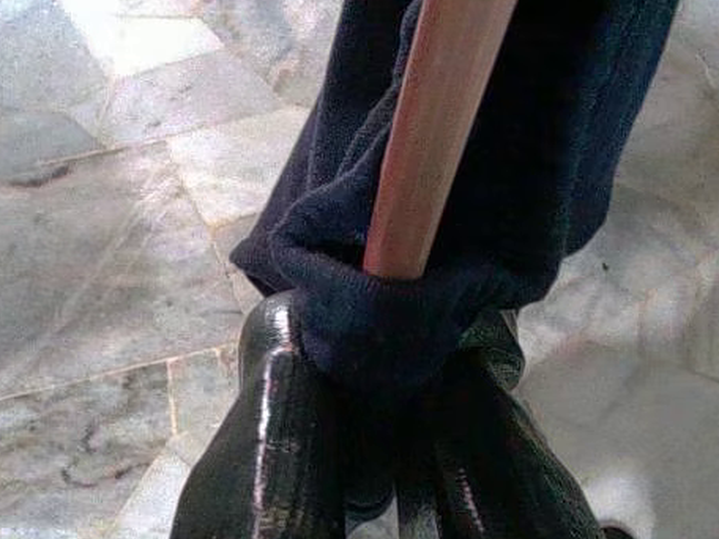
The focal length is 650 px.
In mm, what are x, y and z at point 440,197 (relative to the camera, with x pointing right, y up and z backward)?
(8, 7, -63)

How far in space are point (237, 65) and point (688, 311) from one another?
696 millimetres

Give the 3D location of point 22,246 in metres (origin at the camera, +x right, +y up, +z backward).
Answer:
(-0.439, 0.030, -0.805)

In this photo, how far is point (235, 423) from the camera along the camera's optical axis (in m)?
0.067

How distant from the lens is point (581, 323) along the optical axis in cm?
80.0

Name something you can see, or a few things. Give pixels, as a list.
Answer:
- wooden hanger bar (442,98)

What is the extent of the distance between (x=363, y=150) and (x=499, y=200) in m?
0.016

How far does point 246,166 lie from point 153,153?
0.131 m

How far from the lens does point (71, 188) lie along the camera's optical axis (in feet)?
2.765

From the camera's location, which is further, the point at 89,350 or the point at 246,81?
the point at 246,81

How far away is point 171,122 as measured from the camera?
0.892 m

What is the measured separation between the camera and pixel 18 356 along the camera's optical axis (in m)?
0.744

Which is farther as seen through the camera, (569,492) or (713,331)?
(713,331)

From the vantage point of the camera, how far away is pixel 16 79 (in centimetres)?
91.1

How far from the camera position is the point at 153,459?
2.297 feet

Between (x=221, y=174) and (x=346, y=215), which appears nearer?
(x=346, y=215)

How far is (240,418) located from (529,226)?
38 mm

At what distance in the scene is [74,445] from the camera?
2.304 feet
